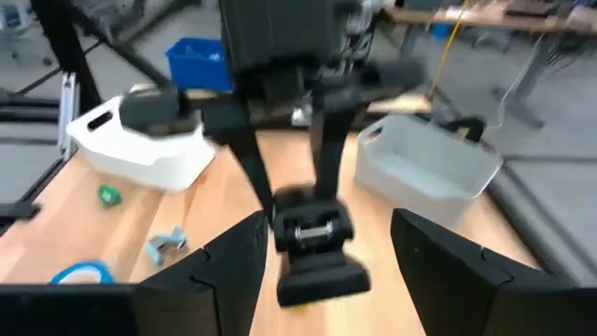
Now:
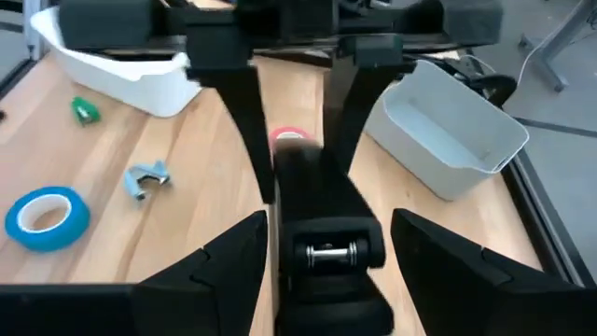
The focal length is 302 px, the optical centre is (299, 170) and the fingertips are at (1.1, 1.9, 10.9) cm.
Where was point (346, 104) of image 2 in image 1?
[323, 141]
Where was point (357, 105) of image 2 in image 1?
[330, 141]
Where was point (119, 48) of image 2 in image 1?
[159, 124]
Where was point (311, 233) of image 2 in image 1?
[297, 217]
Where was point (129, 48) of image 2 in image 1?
[164, 123]
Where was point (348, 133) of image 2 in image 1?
[326, 163]
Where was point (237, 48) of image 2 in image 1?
[238, 112]
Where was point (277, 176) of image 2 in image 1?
[275, 202]
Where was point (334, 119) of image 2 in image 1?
[318, 157]
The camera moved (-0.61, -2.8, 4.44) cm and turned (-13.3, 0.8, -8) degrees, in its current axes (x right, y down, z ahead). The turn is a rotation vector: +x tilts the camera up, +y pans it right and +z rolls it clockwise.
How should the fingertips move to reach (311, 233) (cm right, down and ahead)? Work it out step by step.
Same point in image 1: (297, 217)
Lens distortion: small
Corrected for the turn = (297, 217) rotated by (13.3, -0.8, 8) degrees = (291, 146)
Shift in y = 146 − 233 = -87 px
Pixels from centre = 146 − 170 = -24 px
Depth = (focal length × move down − pixels from centre × move ahead) ÷ shift = (302 × (-2.8) − (-24) × 4.44) ÷ (-87) = (-845.6 − (-106.56)) ÷ (-87) = -739.04 ÷ (-87) = 8.5 cm
Right of the camera = (x − centre x) × depth ÷ focal length = (311 − 299) × 8.5 ÷ 302 = 0.3 cm
Down from the camera = (y − centre y) × depth ÷ focal length = (233 − 170) × 8.5 ÷ 302 = 1.8 cm
From the fingertips = (right, down, depth) − fingertips = (0.3, 1.8, 8.5) − (1.1, 1.9, 10.9) = (-0.8, -0.1, -2.4) cm
Would the fingertips close on that exact spot? yes
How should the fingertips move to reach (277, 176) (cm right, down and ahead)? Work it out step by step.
Same point in image 1: (275, 202)
Lens distortion: small
Corrected for the turn = (275, 202) rotated by (13.3, -0.8, 8) degrees = (271, 128)
Shift in y = 128 − 176 = -48 px
Pixels from centre = 128 − 170 = -42 px
Depth = (focal length × move down − pixels from centre × move ahead) ÷ shift = (302 × (-2.8) − (-42) × 4.44) ÷ (-48) = (-845.6 − (-186.48)) ÷ (-48) = -659.12 ÷ (-48) = 13.7 cm
Right of the camera = (x − centre x) × depth ÷ focal length = (277 − 299) × 13.7 ÷ 302 = -1.0 cm
Down from the camera = (y − centre y) × depth ÷ focal length = (176 − 170) × 13.7 ÷ 302 = 0.3 cm
From the fingertips = (right, down, depth) − fingertips = (-1.0, 0.3, 13.7) − (1.1, 1.9, 10.9) = (-2.1, -1.6, 2.8) cm
Would the fingertips close on that exact spot? no
